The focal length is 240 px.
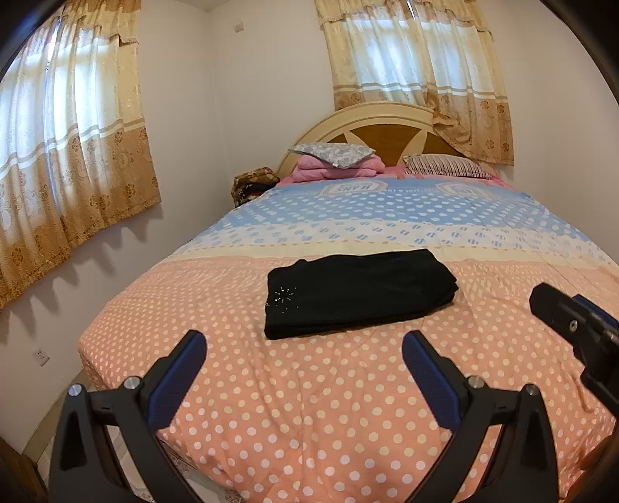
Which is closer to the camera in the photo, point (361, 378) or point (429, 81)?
point (361, 378)

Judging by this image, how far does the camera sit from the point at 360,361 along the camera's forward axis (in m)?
0.248

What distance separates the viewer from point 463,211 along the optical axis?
64.0cm

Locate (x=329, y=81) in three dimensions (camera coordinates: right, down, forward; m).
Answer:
(0.209, -1.449, 1.444)

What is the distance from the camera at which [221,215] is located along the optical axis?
1926 mm

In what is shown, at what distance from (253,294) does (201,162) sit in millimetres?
1679

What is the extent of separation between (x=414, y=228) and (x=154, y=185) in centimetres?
145.4

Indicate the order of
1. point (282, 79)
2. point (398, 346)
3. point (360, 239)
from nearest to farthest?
1. point (398, 346)
2. point (360, 239)
3. point (282, 79)

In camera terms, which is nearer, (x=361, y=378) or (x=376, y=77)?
(x=361, y=378)

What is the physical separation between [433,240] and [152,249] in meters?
1.504

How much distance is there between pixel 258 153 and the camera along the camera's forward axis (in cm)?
186.7

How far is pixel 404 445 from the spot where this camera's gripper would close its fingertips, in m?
0.158

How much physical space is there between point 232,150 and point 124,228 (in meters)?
1.234

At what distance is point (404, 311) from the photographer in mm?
299

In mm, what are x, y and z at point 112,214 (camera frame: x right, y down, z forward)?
(-1018, -276, 951)

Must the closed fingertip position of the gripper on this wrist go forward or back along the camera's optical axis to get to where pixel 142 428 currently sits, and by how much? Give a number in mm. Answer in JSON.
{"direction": "back", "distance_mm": 89}

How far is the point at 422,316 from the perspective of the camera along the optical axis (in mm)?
301

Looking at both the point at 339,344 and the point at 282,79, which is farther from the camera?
the point at 282,79

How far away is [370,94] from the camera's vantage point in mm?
1406

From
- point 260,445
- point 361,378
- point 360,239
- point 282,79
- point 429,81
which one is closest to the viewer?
point 260,445

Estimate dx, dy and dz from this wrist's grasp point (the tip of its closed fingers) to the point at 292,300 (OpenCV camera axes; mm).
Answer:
(-15, 16, 211)

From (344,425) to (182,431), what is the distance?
0.571ft

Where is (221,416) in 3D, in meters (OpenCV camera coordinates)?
(-0.087, 0.162, 0.208)

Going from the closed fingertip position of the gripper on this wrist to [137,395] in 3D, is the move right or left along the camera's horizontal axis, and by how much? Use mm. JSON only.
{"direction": "left", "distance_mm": 54}

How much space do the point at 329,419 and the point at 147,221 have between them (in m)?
1.516

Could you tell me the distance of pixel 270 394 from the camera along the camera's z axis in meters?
0.229

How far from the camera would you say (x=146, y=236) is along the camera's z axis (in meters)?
1.249
